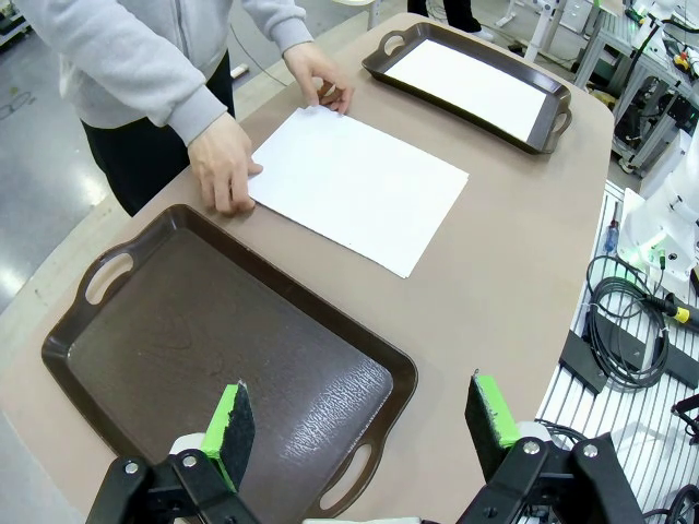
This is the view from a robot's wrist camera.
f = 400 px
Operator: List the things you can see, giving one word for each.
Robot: Trays, paper, hands, table, cables, grippers, floor
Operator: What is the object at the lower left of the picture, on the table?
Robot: It is a dark brown tray with a handle at each end.
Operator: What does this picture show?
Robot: A person in a light grey top handles white paper on a tan table with two dark brown trays, while black and green gripper parts show at the bottom edge.
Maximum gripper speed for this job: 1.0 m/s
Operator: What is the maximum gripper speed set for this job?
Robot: The maximum gripper speed is set to 1.0 m/s.
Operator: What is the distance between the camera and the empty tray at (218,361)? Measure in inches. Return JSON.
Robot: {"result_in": 16.6}
